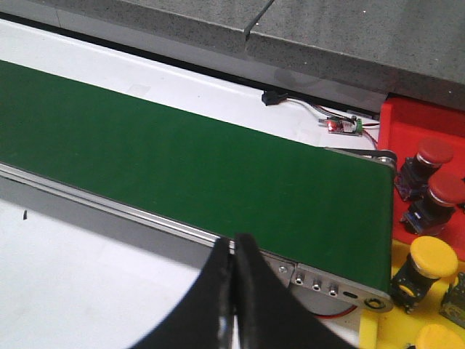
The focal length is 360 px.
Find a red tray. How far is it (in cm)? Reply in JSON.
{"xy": [409, 120], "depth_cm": 52.8}
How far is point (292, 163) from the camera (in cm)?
38.0
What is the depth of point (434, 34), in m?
0.554
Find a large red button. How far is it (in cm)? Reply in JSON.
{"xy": [434, 150], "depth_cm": 39.2}
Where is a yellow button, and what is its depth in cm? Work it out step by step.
Pixel: (434, 258)
Opposite edges: (426, 236), (442, 276)
Size in the image = sqrt((442 - 426)^2 + (276 - 236)^2) = 43 px
Physical size: about 3.5 cm
Depth = focal length * physical size / size in the image = 360 * 3.5 / 43 = 29.3 cm
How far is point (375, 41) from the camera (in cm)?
52.6
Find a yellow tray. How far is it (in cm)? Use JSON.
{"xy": [391, 330], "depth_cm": 33.4}
